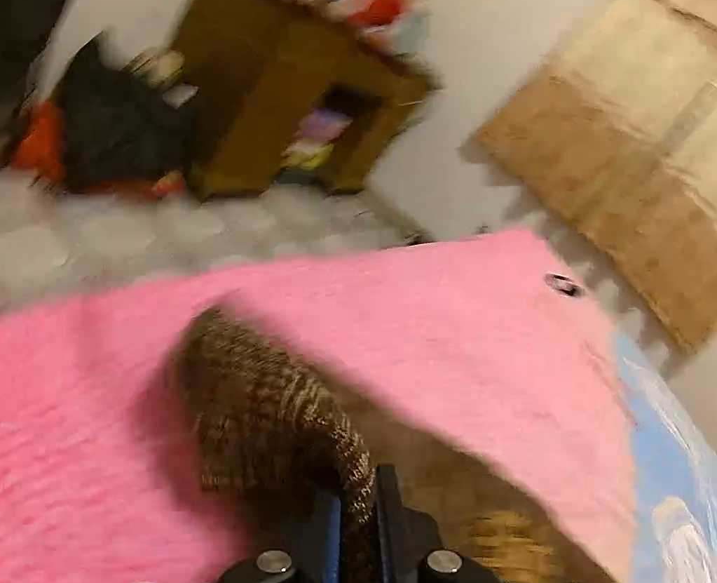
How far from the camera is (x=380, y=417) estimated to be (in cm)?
18.5

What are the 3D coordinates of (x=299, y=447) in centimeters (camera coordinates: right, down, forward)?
(-1.6, 4.3, 11.3)

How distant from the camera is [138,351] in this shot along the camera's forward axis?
147 millimetres

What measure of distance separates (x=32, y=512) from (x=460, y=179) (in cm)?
210.6

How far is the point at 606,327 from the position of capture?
0.887 metres

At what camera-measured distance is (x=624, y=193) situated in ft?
5.271

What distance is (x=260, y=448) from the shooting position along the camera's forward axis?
11.8 cm

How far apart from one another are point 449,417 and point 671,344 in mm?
2018

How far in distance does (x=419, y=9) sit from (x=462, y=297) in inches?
76.47

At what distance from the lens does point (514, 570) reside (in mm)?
148

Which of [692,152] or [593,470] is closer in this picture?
[593,470]

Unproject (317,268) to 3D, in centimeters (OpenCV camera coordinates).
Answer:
(-2.6, -1.5, 28.2)

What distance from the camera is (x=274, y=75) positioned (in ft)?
3.853

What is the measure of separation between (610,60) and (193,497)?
7.078 ft

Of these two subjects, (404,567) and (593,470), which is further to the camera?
(593,470)

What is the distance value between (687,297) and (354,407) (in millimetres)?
2017

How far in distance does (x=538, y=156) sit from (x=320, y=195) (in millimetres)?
1013

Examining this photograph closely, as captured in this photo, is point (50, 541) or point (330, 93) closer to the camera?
point (50, 541)

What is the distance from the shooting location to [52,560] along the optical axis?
73 millimetres

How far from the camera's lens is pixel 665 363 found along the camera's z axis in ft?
5.470

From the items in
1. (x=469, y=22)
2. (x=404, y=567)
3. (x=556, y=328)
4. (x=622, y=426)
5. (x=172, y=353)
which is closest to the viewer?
(x=404, y=567)

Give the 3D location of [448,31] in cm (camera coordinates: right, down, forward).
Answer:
(44.1, -132.3, 185.1)

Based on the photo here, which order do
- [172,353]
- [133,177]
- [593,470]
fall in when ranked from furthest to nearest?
[133,177]
[593,470]
[172,353]
